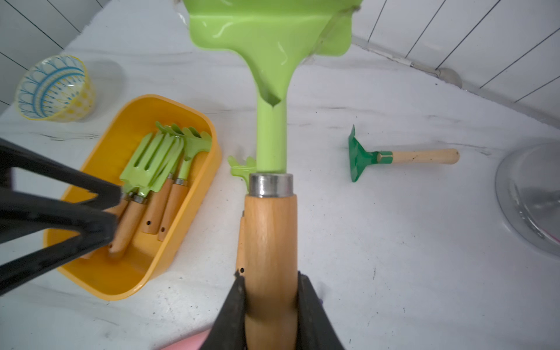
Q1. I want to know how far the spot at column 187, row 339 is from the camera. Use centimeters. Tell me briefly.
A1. It's about 25.5 cm away.

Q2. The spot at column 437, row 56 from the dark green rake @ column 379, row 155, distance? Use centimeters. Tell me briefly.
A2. Roughly 22.2 cm in a straight line.

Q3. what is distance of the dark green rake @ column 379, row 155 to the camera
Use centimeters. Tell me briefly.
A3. Around 29.0 cm.

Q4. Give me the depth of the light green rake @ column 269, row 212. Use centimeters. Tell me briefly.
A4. Depth: 7.5 cm.

